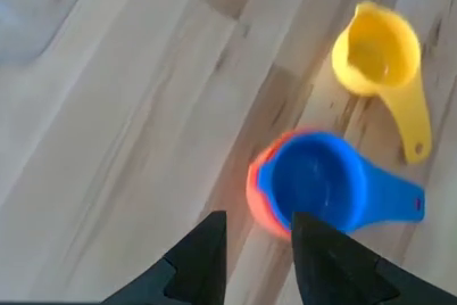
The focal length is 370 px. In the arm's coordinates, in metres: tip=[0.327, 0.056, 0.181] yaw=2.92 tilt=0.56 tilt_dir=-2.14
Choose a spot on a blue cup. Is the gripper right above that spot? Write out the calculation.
Blue cup: at (320, 180)
Where the gripper would land: (193, 231)
Offset right in the picture ~ 0.101 m
Offset up in the picture ~ 0.040 m
Picture right, in the arm's axes = (cos(yaw), sin(yaw)) = (cos(2.92), sin(2.92)) = (-0.976, 0.220)
Picture up, in the arm's axes = (-sin(yaw), cos(yaw)) = (-0.220, -0.976)
Move = offset right * picture right + offset up * picture up = 0.101 * (-0.976, 0.220) + 0.040 * (-0.220, -0.976) = (-0.107, -0.017) m
New position = tip + move = (0.327, 0.056) + (-0.107, -0.017) = (0.220, 0.039) m
Length of the move = sqrt((-0.107)**2 + (-0.017)**2) = 0.108 m
Lined up (within 0.02 m)? 0.108 >= 0.02, so no
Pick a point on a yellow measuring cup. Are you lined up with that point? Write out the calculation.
Yellow measuring cup: at (377, 51)
Where the gripper would land: (193, 231)
Offset right in the picture ~ 0.171 m
Offset up in the picture ~ 0.166 m
Picture right, in the arm's axes = (cos(yaw), sin(yaw)) = (cos(2.92), sin(2.92)) = (-0.976, 0.220)
Picture up, in the arm's axes = (-sin(yaw), cos(yaw)) = (-0.220, -0.976)
Move = offset right * picture right + offset up * picture up = 0.171 * (-0.976, 0.220) + 0.166 * (-0.220, -0.976) = (-0.203, -0.124) m
New position = tip + move = (0.327, 0.056) + (-0.203, -0.124) = (0.124, -0.068) m
Length of the move = sqrt((-0.203)**2 + (-0.124)**2) = 0.238 m
Lined up (within 0.02 m)? 0.238 >= 0.02, so no
